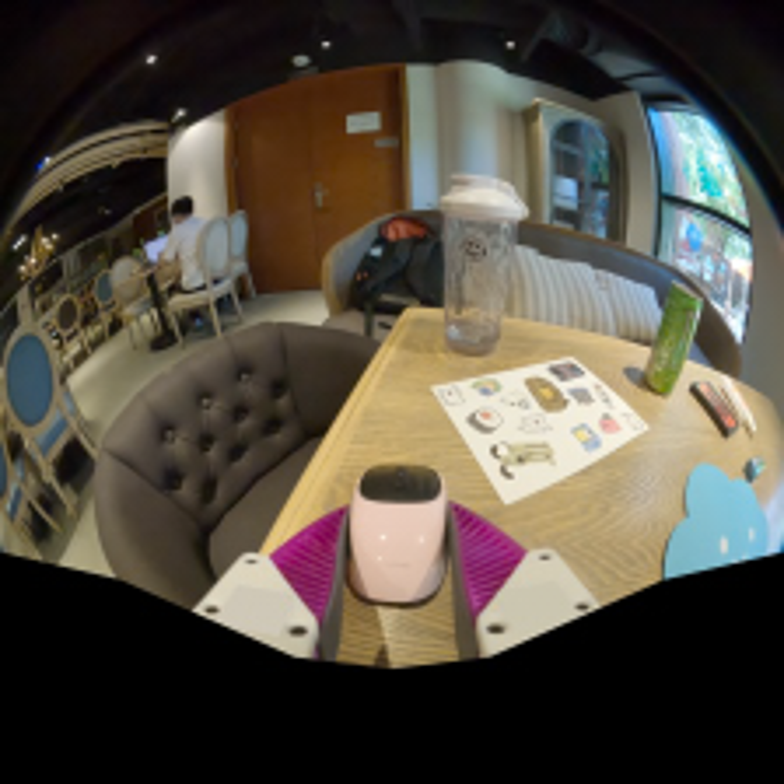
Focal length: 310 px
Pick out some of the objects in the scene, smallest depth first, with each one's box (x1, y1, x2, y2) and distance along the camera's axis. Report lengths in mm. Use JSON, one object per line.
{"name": "sticker sheet", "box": [434, 357, 648, 504], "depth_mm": 265}
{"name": "clear plastic cup", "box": [441, 175, 528, 357], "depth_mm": 266}
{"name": "brown tufted armchair", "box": [94, 322, 378, 609], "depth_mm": 441}
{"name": "striped cushion", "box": [595, 270, 662, 346], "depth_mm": 893}
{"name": "striped cushion", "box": [508, 245, 616, 336], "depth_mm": 951}
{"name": "black backpack", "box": [350, 217, 444, 336], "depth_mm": 1081}
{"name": "blue upholstered chair", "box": [168, 217, 242, 346], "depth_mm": 1804}
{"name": "blue upholstered chair", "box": [228, 210, 256, 298], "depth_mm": 2160}
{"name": "wooden door", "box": [231, 66, 406, 290], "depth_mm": 2365}

